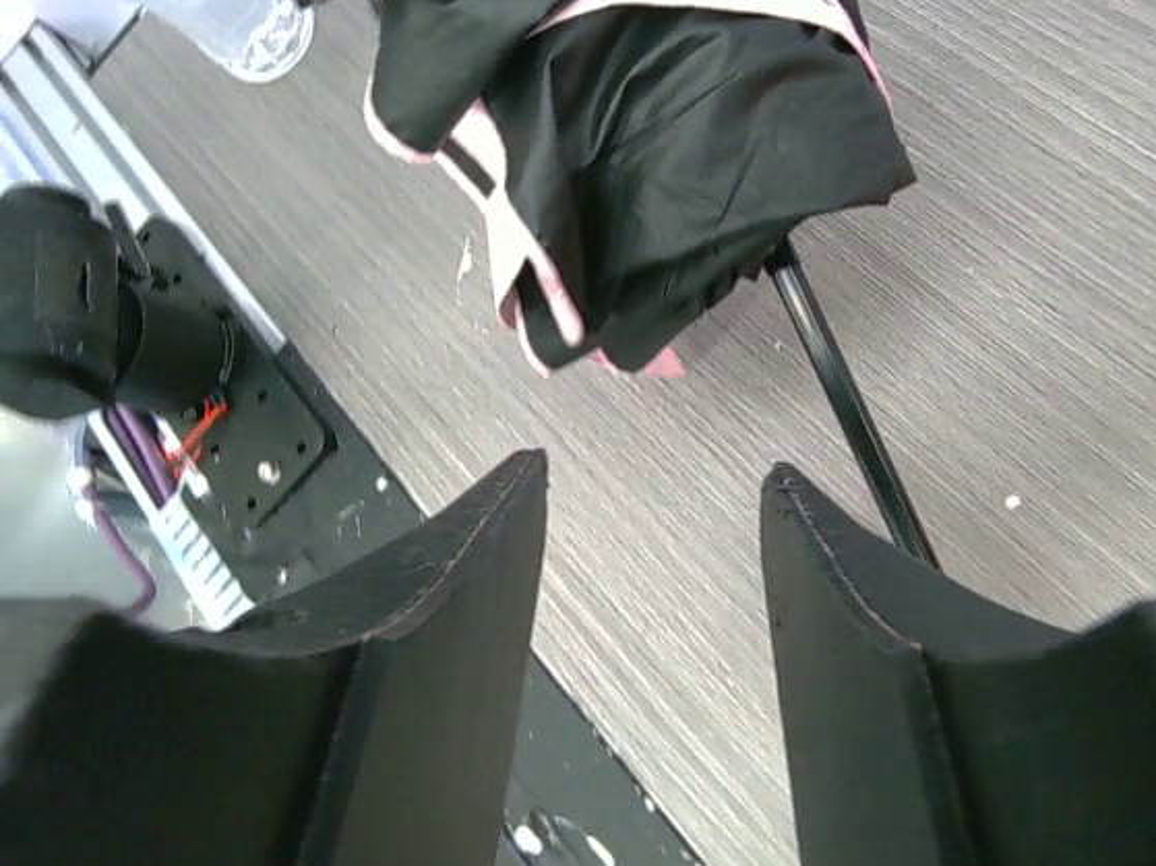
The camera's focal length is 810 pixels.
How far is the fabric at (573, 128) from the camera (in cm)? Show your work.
True span ≈ 10.3 cm
Edges: (371, 128), (892, 128)
Span in the image = 892 − 371 = 521 px
Distance from the camera = focal length × true span / span in the image = 810 × 10.3 / 521 = 16.0 cm
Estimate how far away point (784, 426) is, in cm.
34.6
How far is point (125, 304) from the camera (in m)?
0.376
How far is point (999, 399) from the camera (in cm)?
32.1
